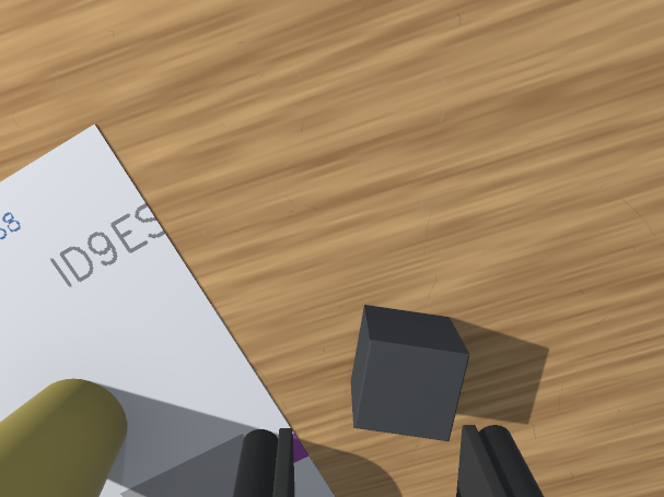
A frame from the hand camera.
<question>Depth-wise, the cup at (x=35, y=453) or point (x=346, y=252): which comes first? Answer in a sentence.</question>
<answer>The nearer one is the cup at (x=35, y=453).</answer>
<question>Distance of the block at (x=407, y=374) from camera < 6 inches?</question>
<answer>No</answer>
<question>How far back from the lens is point (x=100, y=381)? Answer in a sentence.</question>
<answer>I'd say 9.9 inches.</answer>
<question>Distance of point (x=508, y=20) from the lens? Answer in a sentence.</question>
<answer>It's about 8.3 inches away.</answer>
<question>Need depth of point (x=517, y=292) from the camera. Answer in a sentence.</question>
<answer>Its depth is about 9.5 inches.</answer>
<question>How far does the camera sit from point (x=525, y=174)? Tell me briefly.</question>
<answer>Roughly 9.0 inches.</answer>
